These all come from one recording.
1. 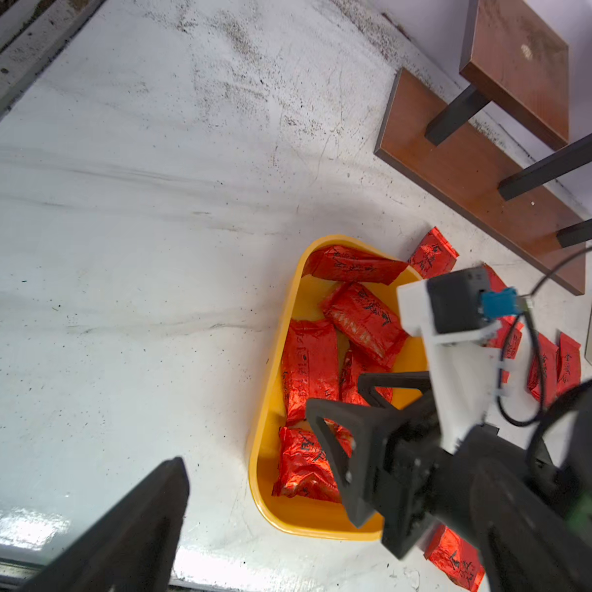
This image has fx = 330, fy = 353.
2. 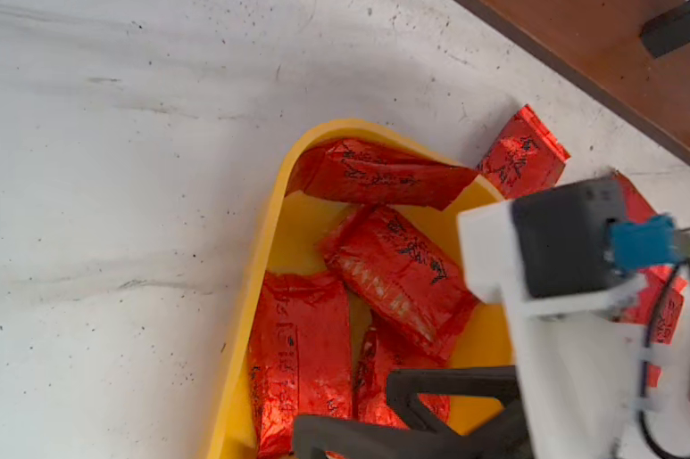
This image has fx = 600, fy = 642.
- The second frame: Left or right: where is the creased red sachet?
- Right.
